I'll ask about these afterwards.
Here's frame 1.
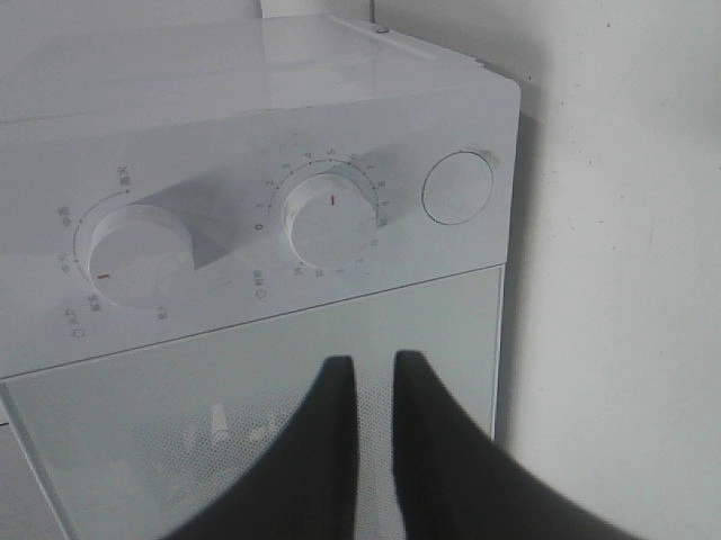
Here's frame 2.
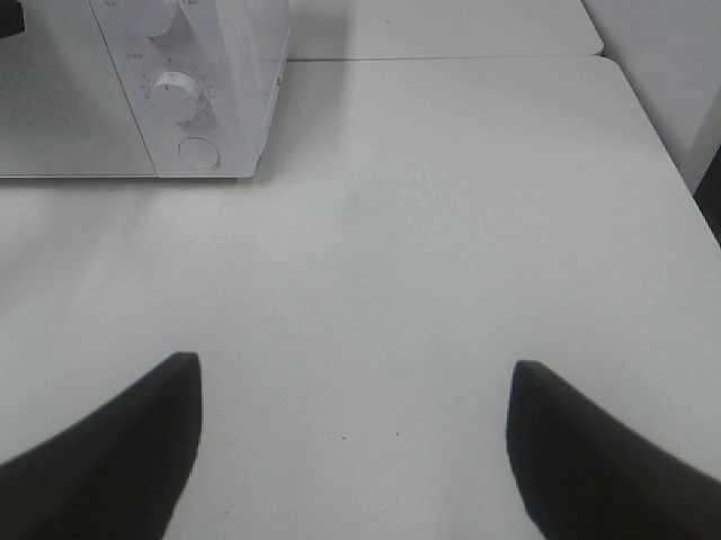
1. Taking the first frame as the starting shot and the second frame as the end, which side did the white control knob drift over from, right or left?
right
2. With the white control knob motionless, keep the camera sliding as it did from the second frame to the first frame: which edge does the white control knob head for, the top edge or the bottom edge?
the bottom edge
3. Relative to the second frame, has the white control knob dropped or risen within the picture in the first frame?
dropped
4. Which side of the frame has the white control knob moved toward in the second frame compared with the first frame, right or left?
left
